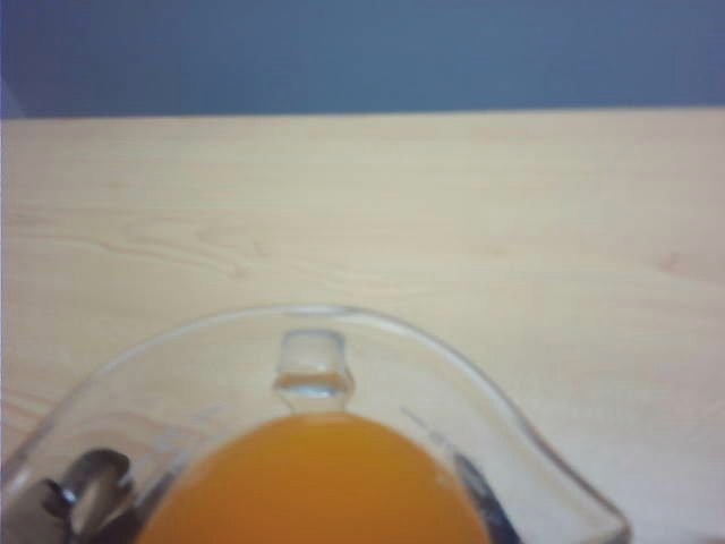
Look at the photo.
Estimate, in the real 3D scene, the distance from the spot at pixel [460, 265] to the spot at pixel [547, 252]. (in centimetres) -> roughly 5.3 centimetres
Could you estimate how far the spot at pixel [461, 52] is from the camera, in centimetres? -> roughly 43.5 centimetres
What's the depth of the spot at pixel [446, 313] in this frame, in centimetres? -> roughly 28.7 centimetres
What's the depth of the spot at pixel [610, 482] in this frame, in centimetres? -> roughly 20.7 centimetres
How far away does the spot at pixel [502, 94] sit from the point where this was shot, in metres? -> roughly 0.449 metres
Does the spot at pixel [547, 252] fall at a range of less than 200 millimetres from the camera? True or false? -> false
